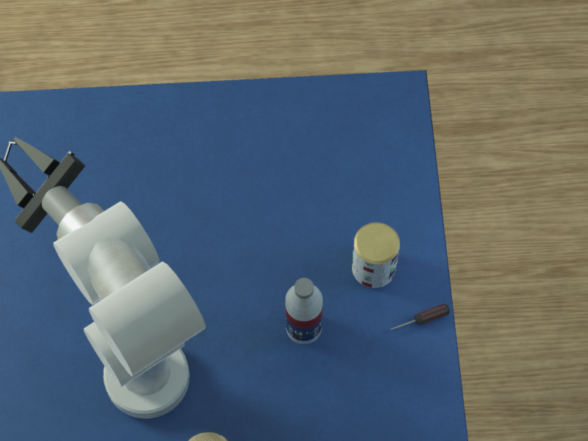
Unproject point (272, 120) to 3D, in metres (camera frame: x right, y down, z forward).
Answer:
(-0.038, -0.177, 2.402)

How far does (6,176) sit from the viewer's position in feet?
6.736

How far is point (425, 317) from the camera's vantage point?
7.295 feet

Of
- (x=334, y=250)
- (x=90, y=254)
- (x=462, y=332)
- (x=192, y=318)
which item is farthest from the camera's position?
(x=462, y=332)

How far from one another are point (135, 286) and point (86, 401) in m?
0.524

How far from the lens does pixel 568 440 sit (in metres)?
3.069

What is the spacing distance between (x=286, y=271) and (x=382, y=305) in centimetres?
17.2

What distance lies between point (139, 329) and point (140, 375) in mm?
384

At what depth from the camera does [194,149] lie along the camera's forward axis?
237.9 centimetres

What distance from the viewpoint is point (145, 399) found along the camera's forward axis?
84.67 inches

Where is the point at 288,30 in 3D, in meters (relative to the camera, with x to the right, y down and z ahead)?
(-0.014, -0.496, 3.536)

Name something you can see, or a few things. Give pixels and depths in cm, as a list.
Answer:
- can (375, 255): 217.1 cm
- bottle (303, 312): 210.5 cm

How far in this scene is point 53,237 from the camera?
230.9 centimetres

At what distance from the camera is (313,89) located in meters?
2.429

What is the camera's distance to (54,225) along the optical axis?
2319 millimetres

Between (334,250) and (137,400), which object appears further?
(334,250)

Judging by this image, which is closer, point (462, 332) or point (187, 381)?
point (187, 381)

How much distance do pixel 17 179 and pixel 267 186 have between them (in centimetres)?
48.3
